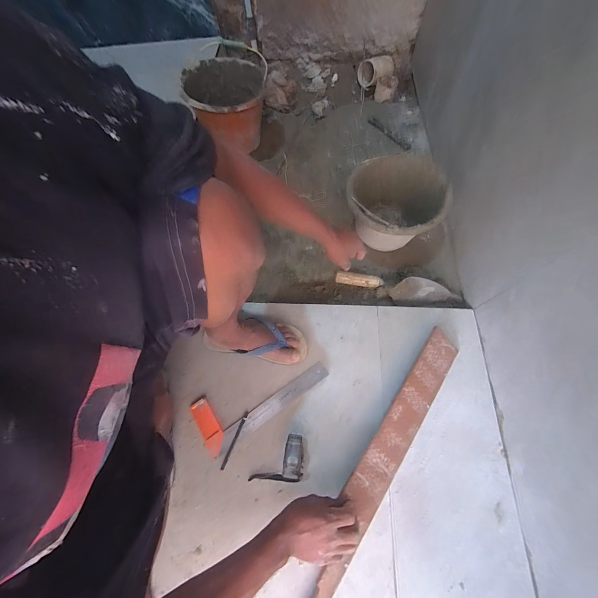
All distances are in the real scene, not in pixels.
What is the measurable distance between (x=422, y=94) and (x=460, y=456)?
130.6 cm

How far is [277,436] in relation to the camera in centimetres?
55.7

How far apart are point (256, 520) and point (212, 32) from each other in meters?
1.763

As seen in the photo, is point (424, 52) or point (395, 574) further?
point (424, 52)

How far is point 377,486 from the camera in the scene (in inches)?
19.47

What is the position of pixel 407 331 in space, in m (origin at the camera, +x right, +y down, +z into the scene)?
(0.266, 0.081, 0.635)

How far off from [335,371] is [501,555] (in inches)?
16.78

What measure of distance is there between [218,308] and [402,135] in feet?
3.500

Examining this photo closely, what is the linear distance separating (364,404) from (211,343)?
0.388 metres

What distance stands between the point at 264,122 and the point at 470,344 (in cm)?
118.6

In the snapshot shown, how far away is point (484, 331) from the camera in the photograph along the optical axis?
0.604 meters

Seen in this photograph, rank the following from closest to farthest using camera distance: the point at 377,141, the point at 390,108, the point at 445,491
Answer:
the point at 445,491 → the point at 377,141 → the point at 390,108

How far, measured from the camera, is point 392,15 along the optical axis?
40.03 inches

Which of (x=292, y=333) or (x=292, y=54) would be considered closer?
(x=292, y=333)

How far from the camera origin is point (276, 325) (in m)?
0.621

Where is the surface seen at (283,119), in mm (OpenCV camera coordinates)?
(-66, -791, 1139)

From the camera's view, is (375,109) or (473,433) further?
(375,109)

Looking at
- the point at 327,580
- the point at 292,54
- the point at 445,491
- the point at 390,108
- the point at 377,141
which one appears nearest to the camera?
the point at 327,580

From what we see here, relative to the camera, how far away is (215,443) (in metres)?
0.558

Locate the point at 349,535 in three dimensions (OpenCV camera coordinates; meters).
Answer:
(0.081, 0.378, 0.413)

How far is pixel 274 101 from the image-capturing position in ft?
3.762

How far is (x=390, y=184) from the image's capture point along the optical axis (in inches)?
29.69

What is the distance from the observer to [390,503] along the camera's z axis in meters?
0.504
